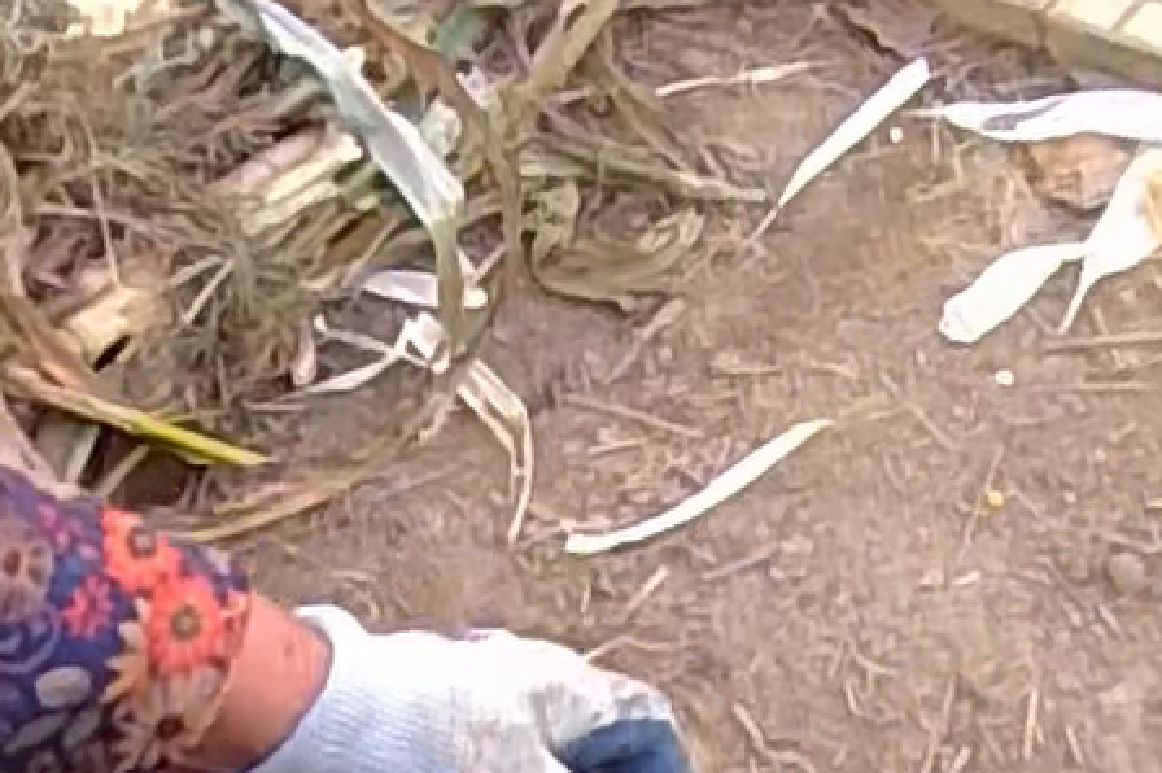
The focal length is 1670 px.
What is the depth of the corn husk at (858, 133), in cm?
108.9
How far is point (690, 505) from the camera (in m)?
0.872
